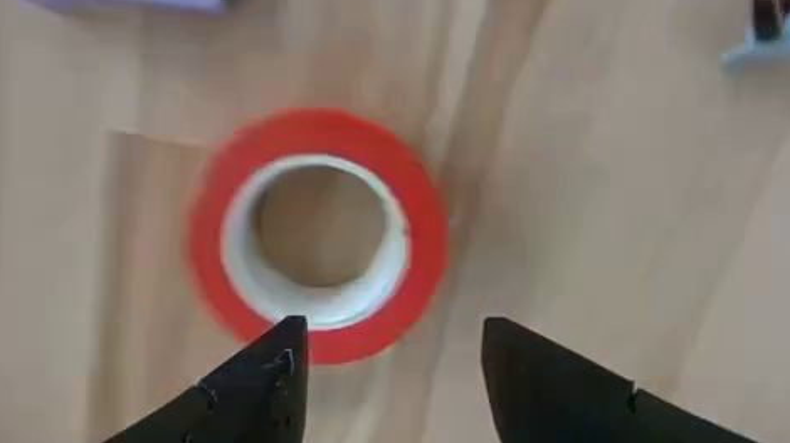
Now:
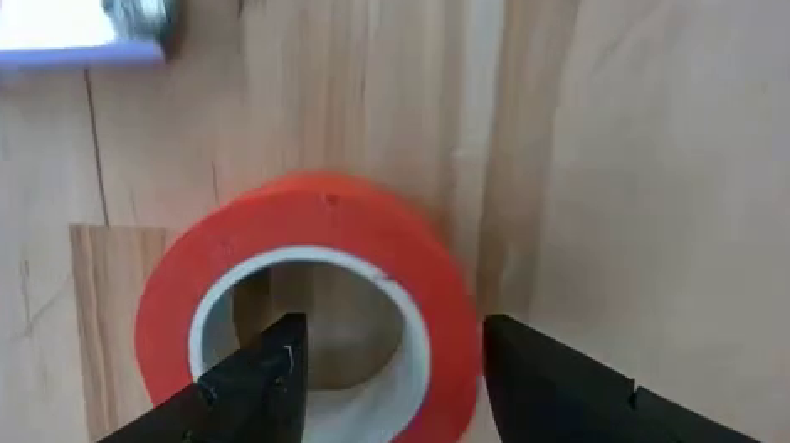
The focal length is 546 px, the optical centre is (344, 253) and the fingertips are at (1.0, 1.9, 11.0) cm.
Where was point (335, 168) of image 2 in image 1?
[345, 110]
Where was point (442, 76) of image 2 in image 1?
[430, 62]
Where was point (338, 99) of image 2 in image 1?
[350, 65]
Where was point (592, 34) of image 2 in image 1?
[542, 53]
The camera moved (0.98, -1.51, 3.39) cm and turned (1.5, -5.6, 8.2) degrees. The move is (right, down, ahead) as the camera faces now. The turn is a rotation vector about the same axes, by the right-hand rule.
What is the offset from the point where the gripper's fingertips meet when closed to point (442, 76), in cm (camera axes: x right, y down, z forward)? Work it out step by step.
Match in image 1: (430, 62)
Lens distortion: small
Corrected for the turn = (430, 62) rotated by (-1.5, 5.6, -8.2) degrees = (457, 60)
Disparity in y = 60 − 76 = -16 px
Pixels from centre = 60 − 253 = -193 px
Depth = (focal length × move down − pixels from centre × move ahead) ÷ disparity = (546 × (-1.51) − (-193) × 3.39) ÷ (-16) = (-824.46 − (-654.27)) ÷ (-16) = -170.19 ÷ (-16) = 10.6 cm
Right of the camera = (x − centre x) × depth ÷ focal length = (442 − 344) × 10.6 ÷ 546 = 1.9 cm
Down from the camera = (y − centre y) × depth ÷ focal length = (76 − 253) × 10.6 ÷ 546 = -3.4 cm
From the fingertips = (right, down, depth) − fingertips = (1.9, -3.4, 10.6) − (1.0, 1.9, 11.0) = (0.9, -5.3, -0.4) cm
Is that point where the fingertips would close? no
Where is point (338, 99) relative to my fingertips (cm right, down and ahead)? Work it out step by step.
Match in image 1: (350, 65)
Lens distortion: small
Corrected for the turn = (350, 65) rotated by (-1.5, 5.6, -8.2) degrees = (377, 77)
Disparity in x = 377 − 338 = 39 px
Pixels from centre = 377 − 344 = 33 px
Depth = (focal length × move right − pixels from centre × move ahead) ÷ disparity = (546 × 0.98 − 33 × 3.39) ÷ 39 = (535.08 − 111.87) ÷ 39 = 423.21 ÷ 39 = 10.9 cm
Right of the camera = (x − centre x) × depth ÷ focal length = (338 − 344) × 10.9 ÷ 546 = -0.1 cm
Down from the camera = (y − centre y) × depth ÷ focal length = (99 − 253) × 10.9 ÷ 546 = -3.1 cm
From the fingertips = (right, down, depth) − fingertips = (-0.1, -3.1, 10.9) − (1.0, 1.9, 11.0) = (-1.1, -5.0, -0.1) cm
Is that point where the fingertips would close? no
